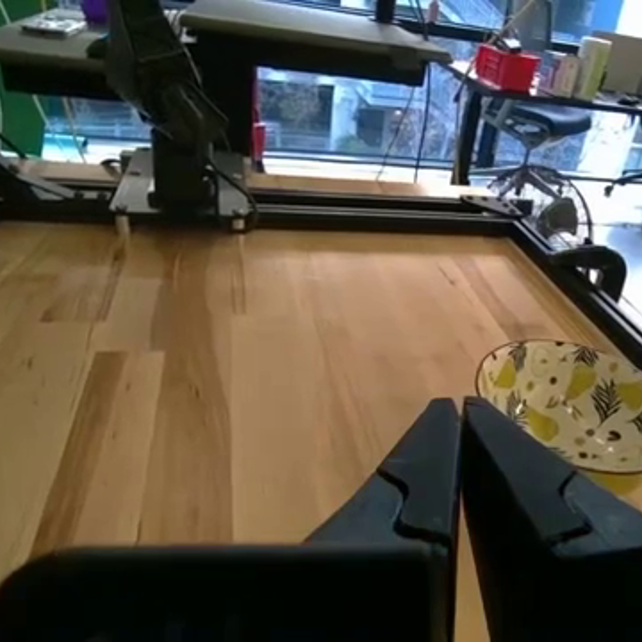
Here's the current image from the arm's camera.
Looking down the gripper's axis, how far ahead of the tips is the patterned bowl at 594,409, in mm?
~239 millimetres

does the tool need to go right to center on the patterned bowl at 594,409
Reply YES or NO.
YES

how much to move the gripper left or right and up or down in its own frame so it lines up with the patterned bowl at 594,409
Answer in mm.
right: 111 millimetres / down: 128 millimetres

